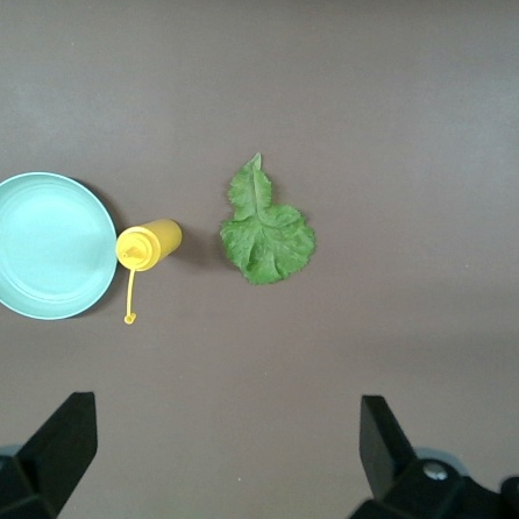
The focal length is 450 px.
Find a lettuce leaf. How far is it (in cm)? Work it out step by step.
Pixel: (267, 234)
Endpoints: (229, 186), (292, 274)
Span in pixels = sqrt((292 - 229)**2 + (274 - 186)**2) = 108 px
Actual span ~ 14.5 cm
Depth = focal length * actual span / span in pixels = 450 * 14.5 / 108 = 60.4 cm
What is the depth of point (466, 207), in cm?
59.8
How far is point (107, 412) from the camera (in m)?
0.654
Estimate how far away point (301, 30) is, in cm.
57.1
